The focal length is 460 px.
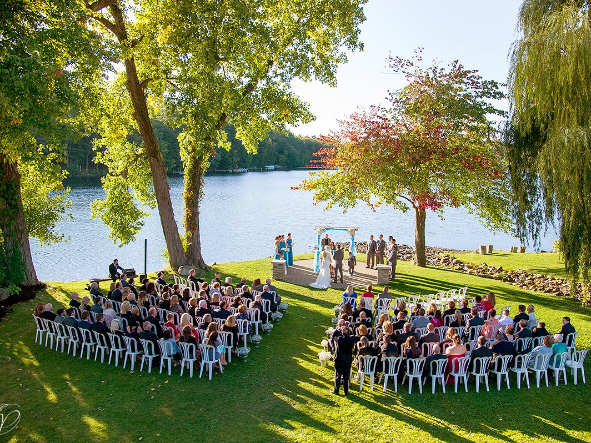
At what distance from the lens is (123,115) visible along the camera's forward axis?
20368 mm

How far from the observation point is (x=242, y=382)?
381 inches

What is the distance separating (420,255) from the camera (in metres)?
22.4

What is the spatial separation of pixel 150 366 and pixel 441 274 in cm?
1395

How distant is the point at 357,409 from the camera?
8.55 metres

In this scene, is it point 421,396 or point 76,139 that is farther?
point 76,139

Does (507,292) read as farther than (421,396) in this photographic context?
Yes

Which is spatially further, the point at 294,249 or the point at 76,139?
the point at 294,249

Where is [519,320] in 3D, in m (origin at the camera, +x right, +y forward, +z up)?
(5.45, 11.08, -2.42)

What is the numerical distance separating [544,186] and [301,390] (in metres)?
8.49

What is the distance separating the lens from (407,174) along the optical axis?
1894 centimetres

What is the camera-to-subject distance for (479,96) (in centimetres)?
1918

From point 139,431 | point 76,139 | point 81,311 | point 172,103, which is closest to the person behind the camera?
point 139,431

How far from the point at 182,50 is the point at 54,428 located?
13.3m

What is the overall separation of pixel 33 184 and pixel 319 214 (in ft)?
116

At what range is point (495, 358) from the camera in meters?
9.55

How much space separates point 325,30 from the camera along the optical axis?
19715 mm

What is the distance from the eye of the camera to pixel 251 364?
34.6ft

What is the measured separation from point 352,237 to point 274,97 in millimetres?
6771

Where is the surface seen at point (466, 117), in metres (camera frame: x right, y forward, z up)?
(7.15, 19.05, 4.34)

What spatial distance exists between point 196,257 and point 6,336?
9.20 meters

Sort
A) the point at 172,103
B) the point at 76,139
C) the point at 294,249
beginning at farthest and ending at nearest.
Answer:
the point at 294,249 > the point at 172,103 > the point at 76,139

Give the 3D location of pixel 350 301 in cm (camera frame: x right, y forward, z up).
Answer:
(156, 1291, -225)
